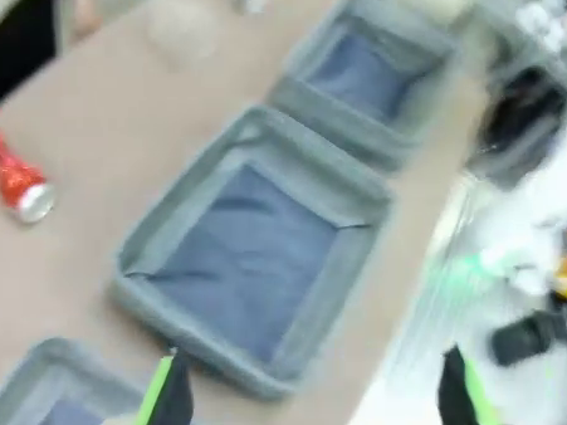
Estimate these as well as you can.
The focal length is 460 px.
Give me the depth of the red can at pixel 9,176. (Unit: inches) 17.4 in
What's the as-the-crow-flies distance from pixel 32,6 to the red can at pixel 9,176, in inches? 12.2 in
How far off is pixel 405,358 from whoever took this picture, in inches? 26.7 in
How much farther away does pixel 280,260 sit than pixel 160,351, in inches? 3.6 in
